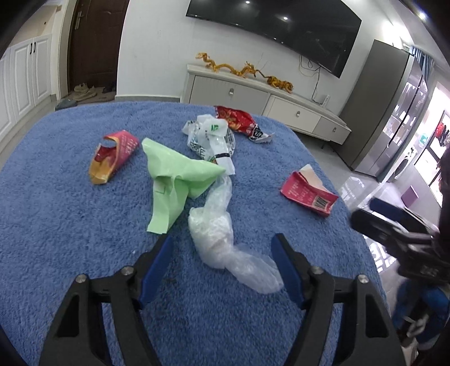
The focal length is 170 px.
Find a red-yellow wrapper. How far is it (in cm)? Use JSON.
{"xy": [112, 155], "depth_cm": 15.8}
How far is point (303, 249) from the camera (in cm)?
15.8
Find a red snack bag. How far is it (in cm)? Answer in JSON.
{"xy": [239, 120], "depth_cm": 25.6}
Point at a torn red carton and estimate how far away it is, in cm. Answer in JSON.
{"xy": [308, 191], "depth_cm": 19.6}
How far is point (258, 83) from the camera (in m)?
1.148
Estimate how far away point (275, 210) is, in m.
0.184
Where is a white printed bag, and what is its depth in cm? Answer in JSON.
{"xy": [211, 135], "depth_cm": 19.1}
